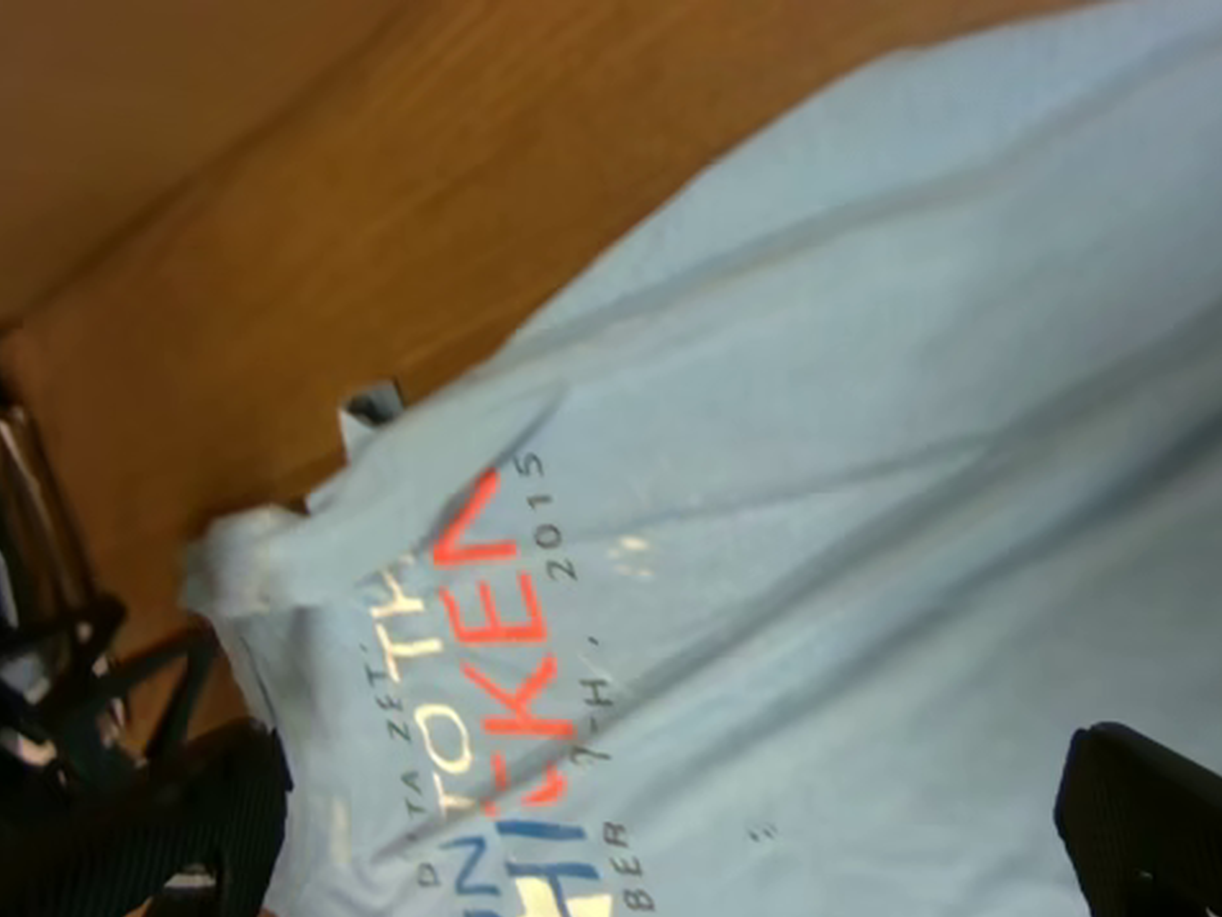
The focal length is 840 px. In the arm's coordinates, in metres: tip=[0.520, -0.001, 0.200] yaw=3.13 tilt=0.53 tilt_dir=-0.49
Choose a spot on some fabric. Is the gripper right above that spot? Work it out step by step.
Fabric: at (979, 453)
Going straight down, the gripper lands at: (967, 461)
Error right in the image ≈ 0.003 m
Error up in the image ≈ 0.003 m
Image right, in the arm's axes = (cos(yaw), sin(yaw)) = (cos(3.13), sin(3.13)) = (-1.000, 0.012)
Image up, in the arm's axes = (-sin(yaw), cos(yaw)) = (-0.012, -1.000)
Move = error right × image right + error up × image up = 0.003 × (-1.000, 0.012) + 0.003 × (-0.012, -1.000) = (-0.003, -0.003) m
Target = tip + move = (0.520, -0.001) + (-0.003, -0.003) = (0.517, -0.004) m
Distance to move = √((-0.003)² + (-0.003)²) = 0.004 m
Lined up (within 0.02 m)? 0.004 < 0.02, so yes
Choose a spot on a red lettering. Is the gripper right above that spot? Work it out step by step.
Red lettering: at (455, 553)
Going straight down, the gripper lands at: (967, 461)
Error right in the image ≈ -0.227 m
Error up in the image ≈ -0.067 m
Image right, in the arm's axes = (cos(yaw), sin(yaw)) = (cos(3.13), sin(3.13)) = (-1.000, 0.012)
Image up, in the arm's axes = (-sin(yaw), cos(yaw)) = (-0.012, -1.000)
Move = error right × image right + error up × image up = -0.227 × (-1.000, 0.012) + (-0.067) × (-0.012, -1.000) = (0.228, 0.064) m
Target = tip + move = (0.520, -0.001) + (0.228, 0.064) = (0.748, 0.063) m
Distance to move = √(0.228² + 0.064²) = 0.237 m
Lined up (within 0.02 m)? 0.237 ≥ 0.02, so no
